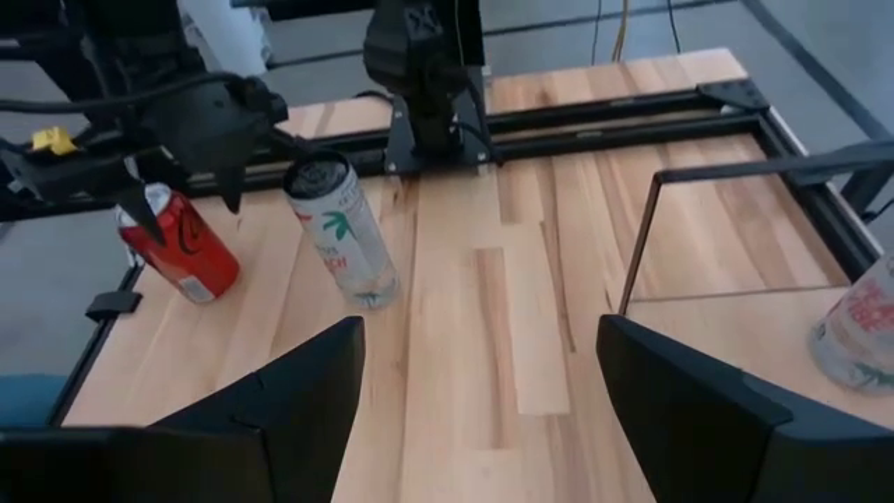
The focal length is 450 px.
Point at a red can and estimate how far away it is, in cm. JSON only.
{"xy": [193, 260], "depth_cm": 44.3}
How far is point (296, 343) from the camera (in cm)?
44.1
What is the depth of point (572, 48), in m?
2.328
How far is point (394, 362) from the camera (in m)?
0.411
